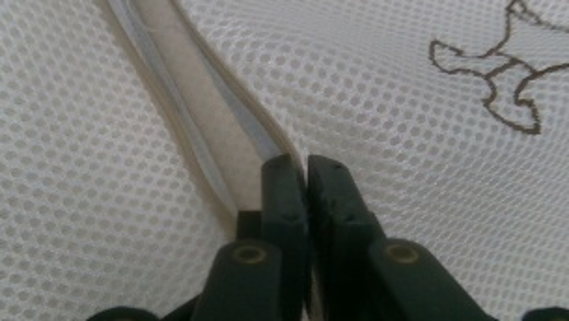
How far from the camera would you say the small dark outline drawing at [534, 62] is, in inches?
It's roughly 6.8 in from the lens.
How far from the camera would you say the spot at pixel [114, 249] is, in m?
Roughly 0.101 m.
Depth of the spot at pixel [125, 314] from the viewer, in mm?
That's 59 mm.
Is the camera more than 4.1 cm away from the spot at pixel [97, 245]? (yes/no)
yes
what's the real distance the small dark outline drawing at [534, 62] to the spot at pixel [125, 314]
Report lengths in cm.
I get 18.1 cm.
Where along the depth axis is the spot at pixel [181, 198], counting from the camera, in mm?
Maybe 111 mm.
